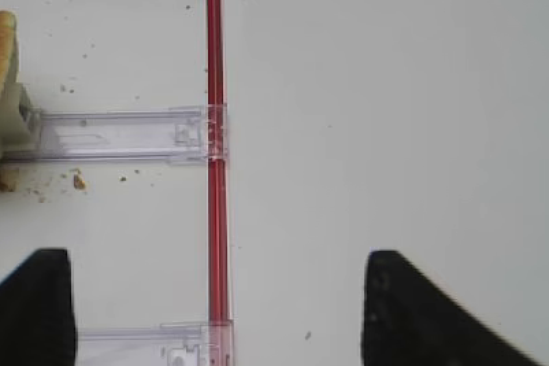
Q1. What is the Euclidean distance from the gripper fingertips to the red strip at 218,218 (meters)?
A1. 0.256 meters.

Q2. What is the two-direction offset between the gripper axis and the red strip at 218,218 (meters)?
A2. Right by 0.001 meters / down by 0.117 meters.

